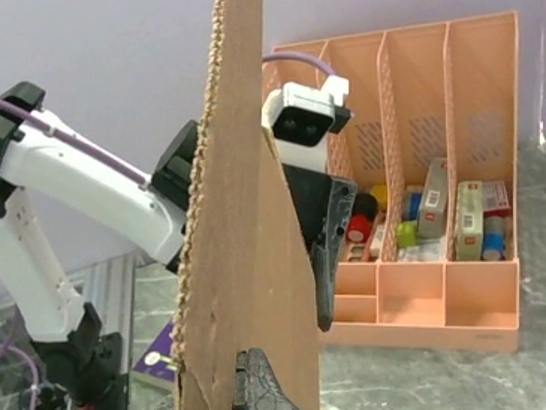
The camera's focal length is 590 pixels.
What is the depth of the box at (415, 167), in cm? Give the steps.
True span ≈ 42.1 cm
Opposite edges: (396, 29), (442, 348)
Apparent span = √((442 - 396)² + (348 - 29)²) = 322 px
Distance from the camera = focal length × true span / apparent span = 590 × 42.1 / 322 = 77.1 cm
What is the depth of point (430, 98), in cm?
82.4
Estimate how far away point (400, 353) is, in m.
0.742
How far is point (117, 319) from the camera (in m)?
0.936
